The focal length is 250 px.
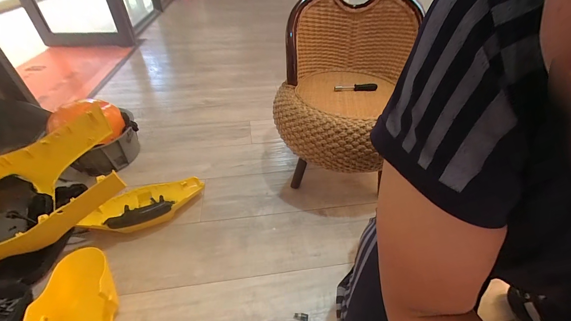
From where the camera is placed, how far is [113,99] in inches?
57.00

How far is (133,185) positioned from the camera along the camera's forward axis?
3.088 ft

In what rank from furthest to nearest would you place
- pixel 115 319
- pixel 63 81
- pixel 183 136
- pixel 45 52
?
pixel 45 52, pixel 63 81, pixel 183 136, pixel 115 319

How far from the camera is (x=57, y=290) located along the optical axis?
554mm

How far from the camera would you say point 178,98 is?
4.795ft

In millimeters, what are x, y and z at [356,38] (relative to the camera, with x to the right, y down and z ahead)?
(259, -445, 926)

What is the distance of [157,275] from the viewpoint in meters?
0.689

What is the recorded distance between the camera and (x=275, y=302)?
649mm

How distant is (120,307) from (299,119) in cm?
66.3

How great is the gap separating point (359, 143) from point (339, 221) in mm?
294

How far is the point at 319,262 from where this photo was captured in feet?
2.413

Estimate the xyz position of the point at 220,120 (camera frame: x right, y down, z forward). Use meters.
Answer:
(-0.332, -0.204, 1.309)

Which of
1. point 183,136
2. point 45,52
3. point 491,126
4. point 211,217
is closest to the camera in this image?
point 491,126

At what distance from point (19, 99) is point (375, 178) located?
55.88 inches

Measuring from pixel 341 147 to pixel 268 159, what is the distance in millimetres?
449

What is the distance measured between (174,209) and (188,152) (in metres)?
0.378

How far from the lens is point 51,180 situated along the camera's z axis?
2.628ft

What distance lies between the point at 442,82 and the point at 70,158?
1.016 m

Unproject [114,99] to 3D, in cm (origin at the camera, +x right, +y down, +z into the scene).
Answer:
(-97.1, -34.7, 144.8)

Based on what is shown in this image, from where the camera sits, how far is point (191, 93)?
4.963 feet

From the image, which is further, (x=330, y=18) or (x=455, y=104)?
(x=330, y=18)

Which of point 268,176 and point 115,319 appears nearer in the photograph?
point 115,319

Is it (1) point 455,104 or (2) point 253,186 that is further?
(2) point 253,186
